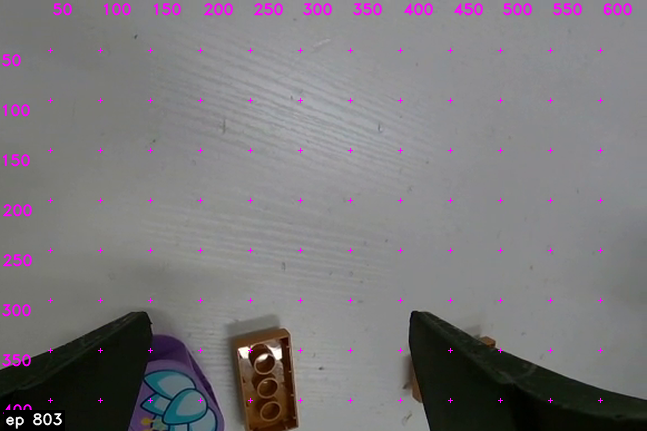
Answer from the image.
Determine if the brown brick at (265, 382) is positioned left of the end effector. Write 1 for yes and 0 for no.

1

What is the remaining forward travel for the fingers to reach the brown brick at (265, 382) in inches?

About 1.2 in along the axis.

